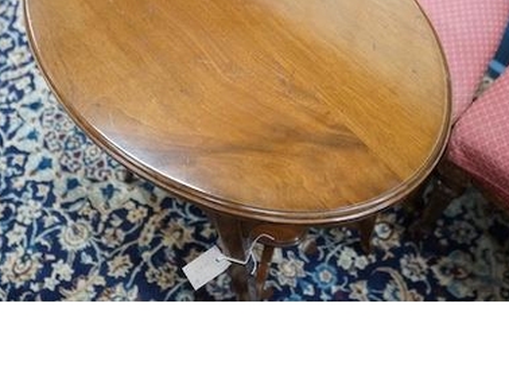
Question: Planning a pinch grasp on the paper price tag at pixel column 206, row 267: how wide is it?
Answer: 0.04 m.

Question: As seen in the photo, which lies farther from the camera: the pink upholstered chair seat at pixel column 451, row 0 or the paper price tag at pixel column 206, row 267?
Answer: The pink upholstered chair seat.

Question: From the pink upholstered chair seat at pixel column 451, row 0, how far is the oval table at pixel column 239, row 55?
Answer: 0.50 m.

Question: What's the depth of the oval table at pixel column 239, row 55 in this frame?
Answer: 1.17 m.

